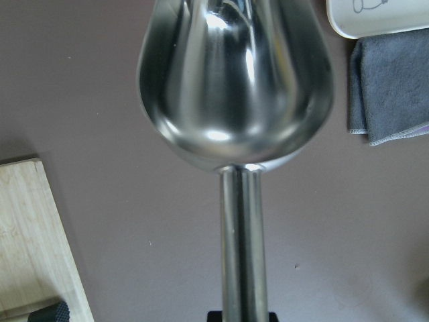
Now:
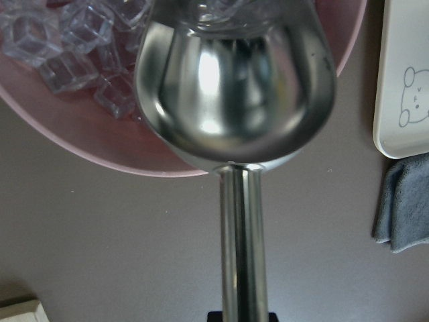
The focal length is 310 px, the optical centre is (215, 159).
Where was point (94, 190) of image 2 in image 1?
[87, 58]
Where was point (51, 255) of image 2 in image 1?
[52, 117]
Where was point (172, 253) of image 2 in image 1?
[154, 126]
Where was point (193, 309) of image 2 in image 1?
[176, 190]
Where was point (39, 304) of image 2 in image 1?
[40, 161]
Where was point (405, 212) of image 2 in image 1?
[376, 99]
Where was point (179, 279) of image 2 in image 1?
[161, 154]
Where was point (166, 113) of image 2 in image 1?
moved
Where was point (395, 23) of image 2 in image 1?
out of view
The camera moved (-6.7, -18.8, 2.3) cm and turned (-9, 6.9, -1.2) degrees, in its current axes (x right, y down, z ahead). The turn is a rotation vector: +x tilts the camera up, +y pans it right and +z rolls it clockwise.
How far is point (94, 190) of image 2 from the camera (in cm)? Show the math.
Match in image 1: (87, 58)
Lens distortion: small
With the camera's turn undone = (87, 58) rotated by (9, -6.9, 1.2) degrees = (33, -11)
Parallax in y = -11 - 190 = -201 px
Pixels from centre = -11 - 159 = -170 px
Depth = (focal length * move down - pixels from centre * move ahead) / parallax = (310 * (-18.8) - (-170) * 2.3) / (-201) = (-5828 - (-391)) / (-201) = -5437 / (-201) = 27.0 cm
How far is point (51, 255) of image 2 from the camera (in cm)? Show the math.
Match in image 1: (52, 117)
Lens distortion: small
With the camera's turn undone = (52, 117) rotated by (9, -6.9, 1.2) degrees = (-5, 56)
Parallax in y = 56 - 255 = -199 px
Pixels from centre = 56 - 159 = -103 px
Depth = (focal length * move down - pixels from centre * move ahead) / parallax = (310 * (-18.8) - (-103) * 2.3) / (-199) = (-5828 - (-236.9)) / (-199) = -5591.1 / (-199) = 28.1 cm
